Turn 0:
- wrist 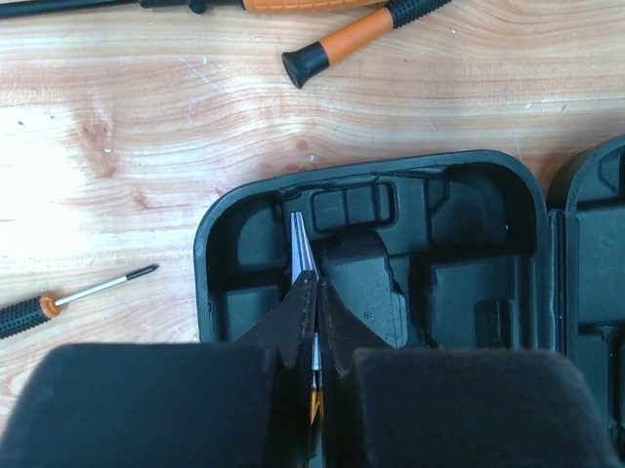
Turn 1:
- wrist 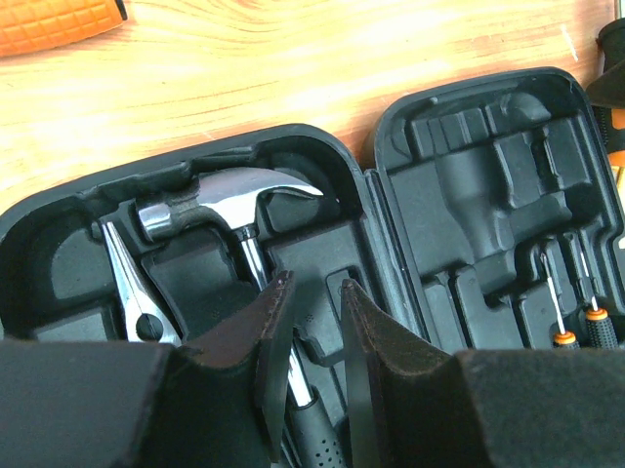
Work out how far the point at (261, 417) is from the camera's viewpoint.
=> approximately 7.5 centimeters
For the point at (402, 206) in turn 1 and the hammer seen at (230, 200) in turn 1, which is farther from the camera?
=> the point at (402, 206) in turn 1
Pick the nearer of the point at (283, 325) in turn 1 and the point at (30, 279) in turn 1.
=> the point at (283, 325) in turn 1
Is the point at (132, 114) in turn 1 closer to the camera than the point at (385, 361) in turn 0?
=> no
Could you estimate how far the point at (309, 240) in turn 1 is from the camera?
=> approximately 16.5 centimeters
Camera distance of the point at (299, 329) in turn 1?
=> approximately 16.2 centimeters
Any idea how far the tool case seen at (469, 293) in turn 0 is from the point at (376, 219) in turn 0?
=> approximately 5.1 centimeters
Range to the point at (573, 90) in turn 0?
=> approximately 17.8 centimeters
